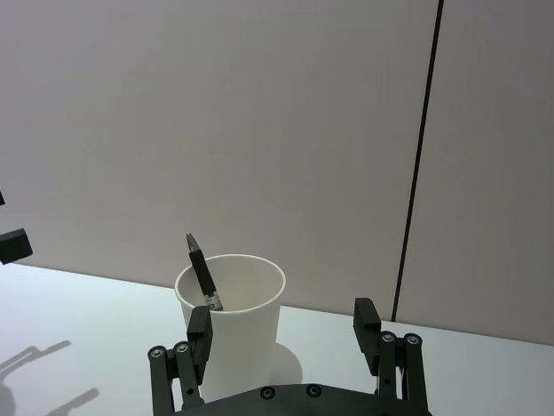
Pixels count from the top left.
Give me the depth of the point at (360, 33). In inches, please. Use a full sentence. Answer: The estimated depth of the point at (360, 33) from the camera is 12.5 inches.
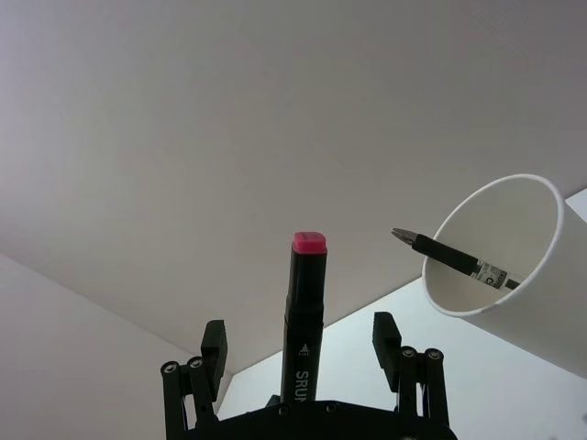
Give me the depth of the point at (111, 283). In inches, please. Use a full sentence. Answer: The estimated depth of the point at (111, 283) from the camera is 28.3 inches.
